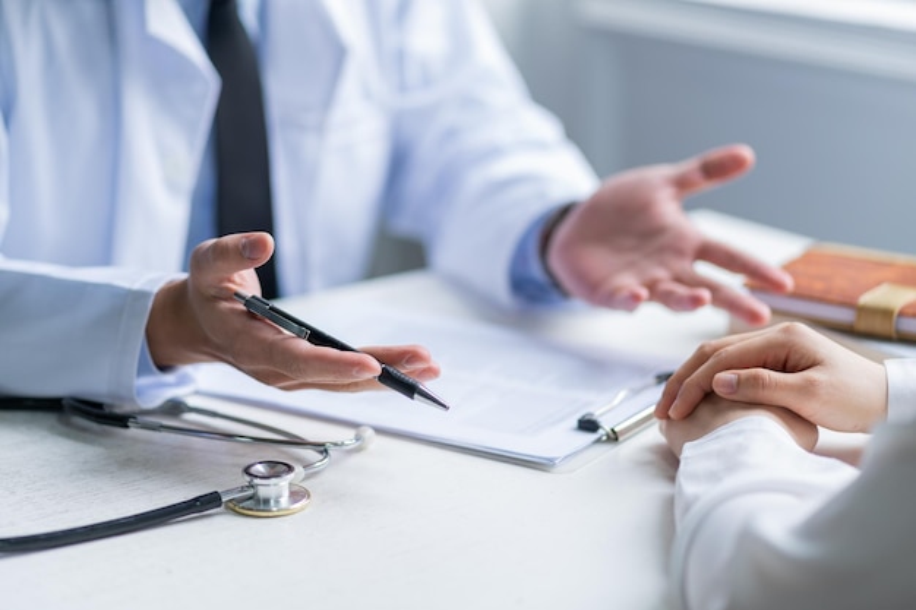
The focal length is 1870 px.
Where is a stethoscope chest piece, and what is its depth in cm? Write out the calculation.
Pixel: (271, 492)
Edge pixels: (226, 502), (305, 487)
Size in the image = √((305 - 226)² + (502 - 487)²) = 80 px
True size ≈ 4.5 cm
Depth = focal length · true size / size in the image = 1870 · 4.5 / 80 = 105.2 cm
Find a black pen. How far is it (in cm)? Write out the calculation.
Pixel: (337, 344)
Edge pixels: (236, 293), (448, 407)
Size in the image = √((448 - 236)² + (407 - 293)²) = 241 px
True size ≈ 14.2 cm
Depth = focal length · true size / size in the image = 1870 · 14.2 / 241 = 110.2 cm
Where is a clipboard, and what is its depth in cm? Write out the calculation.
Pixel: (476, 383)
Edge pixels: (199, 366), (656, 397)
Size in the image = √((656 - 199)² + (397 - 366)²) = 458 px
True size ≈ 29.9 cm
Depth = focal length · true size / size in the image = 1870 · 29.9 / 458 = 122.1 cm
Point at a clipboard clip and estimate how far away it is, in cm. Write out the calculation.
Pixel: (629, 422)
Edge pixels: (583, 430), (673, 373)
Size in the image = √((673 - 583)² + (430 - 373)²) = 107 px
True size ≈ 6.6 cm
Depth = focal length · true size / size in the image = 1870 · 6.6 / 107 = 115.3 cm
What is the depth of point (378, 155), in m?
1.721
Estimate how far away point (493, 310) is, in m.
1.452
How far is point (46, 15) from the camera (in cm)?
142.4
